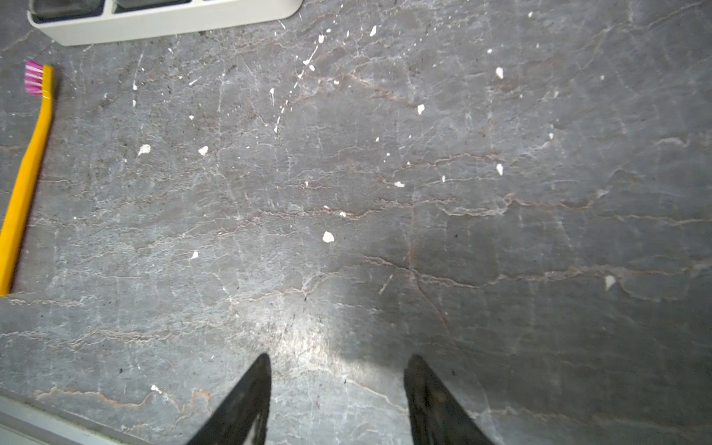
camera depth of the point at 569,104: 14.5 cm
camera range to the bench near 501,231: 14.6 cm
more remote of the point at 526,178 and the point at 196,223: the point at 196,223
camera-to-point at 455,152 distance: 15.4 cm
